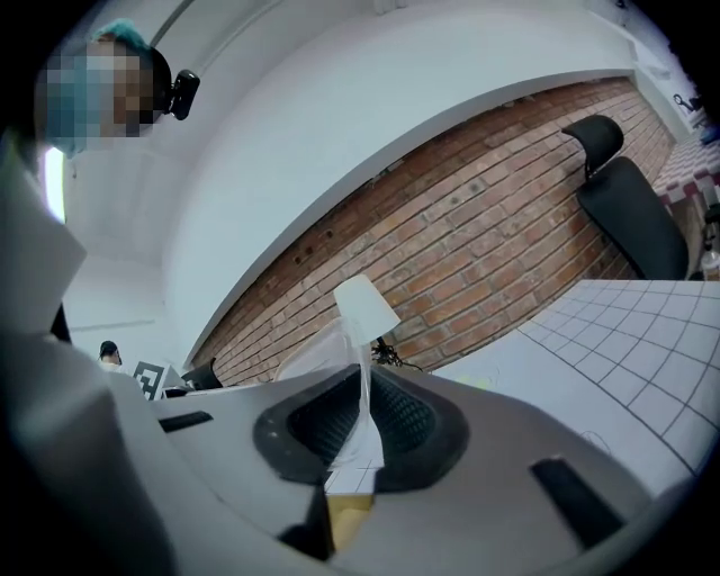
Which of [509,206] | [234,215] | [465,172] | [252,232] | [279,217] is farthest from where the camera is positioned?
[234,215]

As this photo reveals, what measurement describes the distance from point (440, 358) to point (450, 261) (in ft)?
1.067

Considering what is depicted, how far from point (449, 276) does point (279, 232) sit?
623 mm

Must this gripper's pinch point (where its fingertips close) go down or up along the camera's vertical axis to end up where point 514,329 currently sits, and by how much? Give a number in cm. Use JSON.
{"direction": "down", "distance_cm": 8.6}

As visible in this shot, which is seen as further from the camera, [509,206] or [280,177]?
[280,177]

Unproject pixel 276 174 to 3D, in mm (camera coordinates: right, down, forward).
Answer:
(-379, -473, 604)

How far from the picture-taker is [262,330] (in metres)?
0.846

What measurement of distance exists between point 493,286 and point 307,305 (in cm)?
70.7

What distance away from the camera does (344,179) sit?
501mm

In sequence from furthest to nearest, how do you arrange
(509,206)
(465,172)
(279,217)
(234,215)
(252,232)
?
(234,215) > (252,232) > (279,217) > (465,172) > (509,206)

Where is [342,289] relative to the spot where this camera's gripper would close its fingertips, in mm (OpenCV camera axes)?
(-55, -42, 363)

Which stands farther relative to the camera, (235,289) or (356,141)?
(235,289)

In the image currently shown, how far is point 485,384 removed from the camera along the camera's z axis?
30.5cm

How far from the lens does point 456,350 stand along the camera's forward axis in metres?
0.505

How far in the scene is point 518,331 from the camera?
1.301 feet

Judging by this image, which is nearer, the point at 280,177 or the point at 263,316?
the point at 280,177

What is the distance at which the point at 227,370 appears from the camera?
106.2 centimetres

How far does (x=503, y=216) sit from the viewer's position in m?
0.439

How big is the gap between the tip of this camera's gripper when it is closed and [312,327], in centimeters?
66.0

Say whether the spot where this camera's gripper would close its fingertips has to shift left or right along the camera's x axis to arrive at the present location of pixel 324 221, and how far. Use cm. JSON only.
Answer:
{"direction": "left", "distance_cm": 16.2}

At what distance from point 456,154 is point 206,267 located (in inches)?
57.03

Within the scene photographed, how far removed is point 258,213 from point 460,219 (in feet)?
2.632

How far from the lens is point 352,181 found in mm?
527

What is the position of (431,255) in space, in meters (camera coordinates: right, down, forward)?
(0.218, -0.097, 0.532)

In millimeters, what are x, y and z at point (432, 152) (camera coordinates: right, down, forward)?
(249, -490, 508)

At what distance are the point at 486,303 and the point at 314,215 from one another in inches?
26.34

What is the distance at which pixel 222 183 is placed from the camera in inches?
31.68
